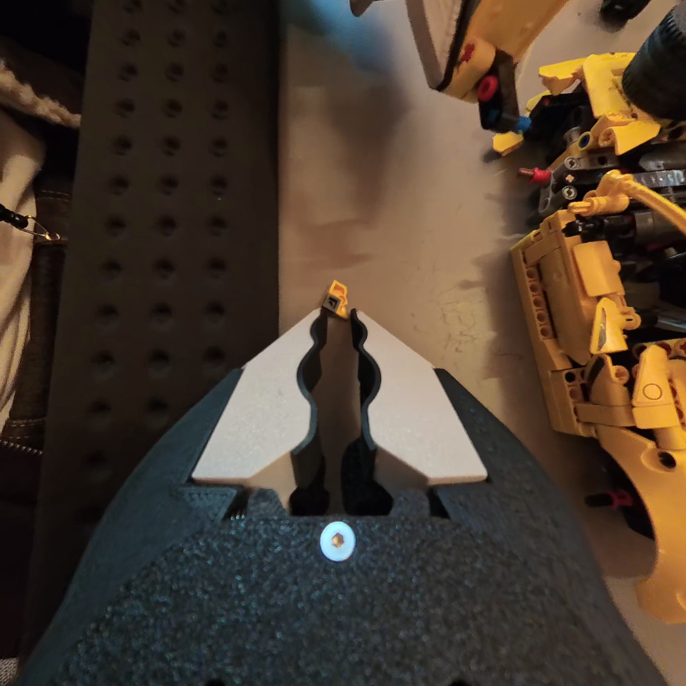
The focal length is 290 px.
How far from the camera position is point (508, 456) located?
68mm

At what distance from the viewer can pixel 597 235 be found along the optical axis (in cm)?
12.3

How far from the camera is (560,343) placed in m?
0.143

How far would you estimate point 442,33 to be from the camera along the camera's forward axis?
8.4 centimetres

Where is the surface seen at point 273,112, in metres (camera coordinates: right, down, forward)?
(-0.040, -0.133, 0.166)

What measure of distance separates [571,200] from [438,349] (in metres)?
0.097

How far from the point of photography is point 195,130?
0.147 meters

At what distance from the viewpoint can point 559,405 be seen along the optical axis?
144 mm

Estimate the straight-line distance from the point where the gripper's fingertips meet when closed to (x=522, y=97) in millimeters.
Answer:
182

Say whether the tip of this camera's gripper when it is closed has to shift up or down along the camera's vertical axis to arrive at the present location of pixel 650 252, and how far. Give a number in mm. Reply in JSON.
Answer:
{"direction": "up", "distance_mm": 26}

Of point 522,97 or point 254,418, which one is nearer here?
point 254,418

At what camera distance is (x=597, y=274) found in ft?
0.403

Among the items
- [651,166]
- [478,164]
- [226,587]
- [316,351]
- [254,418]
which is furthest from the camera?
[478,164]

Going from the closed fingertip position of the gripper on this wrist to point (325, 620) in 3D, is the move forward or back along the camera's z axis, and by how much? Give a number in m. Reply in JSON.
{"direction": "back", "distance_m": 0.111}

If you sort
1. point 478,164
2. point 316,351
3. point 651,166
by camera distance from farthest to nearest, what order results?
point 478,164, point 651,166, point 316,351

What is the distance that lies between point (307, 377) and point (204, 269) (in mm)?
80

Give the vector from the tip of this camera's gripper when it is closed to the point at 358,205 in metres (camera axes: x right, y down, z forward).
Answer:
(0.010, -0.064, 0.014)

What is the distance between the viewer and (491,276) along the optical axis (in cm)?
16.3

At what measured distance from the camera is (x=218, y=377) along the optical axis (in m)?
0.129

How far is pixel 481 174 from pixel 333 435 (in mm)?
174

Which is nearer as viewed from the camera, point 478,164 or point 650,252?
point 650,252

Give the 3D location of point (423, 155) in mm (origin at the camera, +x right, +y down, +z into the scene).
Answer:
(48, -113, 173)

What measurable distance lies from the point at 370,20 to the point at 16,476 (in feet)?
1.065

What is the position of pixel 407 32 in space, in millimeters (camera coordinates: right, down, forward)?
(41, -200, 185)

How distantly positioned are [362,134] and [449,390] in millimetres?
165

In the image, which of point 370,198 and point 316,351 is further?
point 370,198

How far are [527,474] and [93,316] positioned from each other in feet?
0.565
